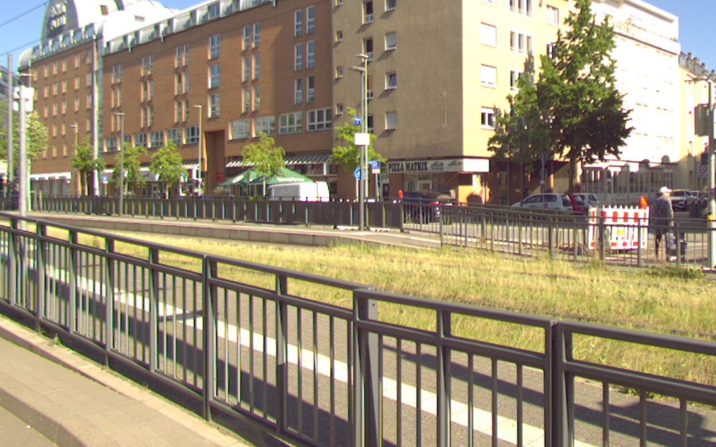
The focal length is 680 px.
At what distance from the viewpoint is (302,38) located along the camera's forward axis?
5522cm

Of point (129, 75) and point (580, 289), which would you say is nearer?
point (580, 289)

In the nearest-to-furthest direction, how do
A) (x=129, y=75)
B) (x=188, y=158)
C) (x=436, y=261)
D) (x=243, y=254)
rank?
(x=436, y=261), (x=243, y=254), (x=188, y=158), (x=129, y=75)

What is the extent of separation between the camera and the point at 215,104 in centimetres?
6615

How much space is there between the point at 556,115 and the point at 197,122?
1488 inches

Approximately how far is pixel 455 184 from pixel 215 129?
29.8m

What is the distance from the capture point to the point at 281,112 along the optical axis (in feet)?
189

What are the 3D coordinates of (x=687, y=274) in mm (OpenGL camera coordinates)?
(5418, -838, -10683)

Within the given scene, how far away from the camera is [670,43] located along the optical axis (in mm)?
64642

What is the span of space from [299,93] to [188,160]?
61.1 feet

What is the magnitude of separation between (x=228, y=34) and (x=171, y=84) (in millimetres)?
11607

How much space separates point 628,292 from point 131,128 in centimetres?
7678

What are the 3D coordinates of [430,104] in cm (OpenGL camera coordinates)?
(478, 764, -4403)

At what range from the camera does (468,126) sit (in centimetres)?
4236

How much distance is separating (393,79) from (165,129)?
111 feet

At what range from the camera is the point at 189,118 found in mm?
69500

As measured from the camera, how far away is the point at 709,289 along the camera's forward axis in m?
9.23

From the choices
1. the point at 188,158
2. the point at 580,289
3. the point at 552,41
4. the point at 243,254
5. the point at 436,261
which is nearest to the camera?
the point at 580,289

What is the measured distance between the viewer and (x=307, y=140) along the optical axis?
5510cm

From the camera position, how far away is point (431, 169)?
145 feet

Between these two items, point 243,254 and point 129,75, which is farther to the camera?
point 129,75

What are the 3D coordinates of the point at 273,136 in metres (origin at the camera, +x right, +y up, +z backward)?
(-7.05, 7.26, -58.50)

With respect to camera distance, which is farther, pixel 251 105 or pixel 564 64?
pixel 251 105
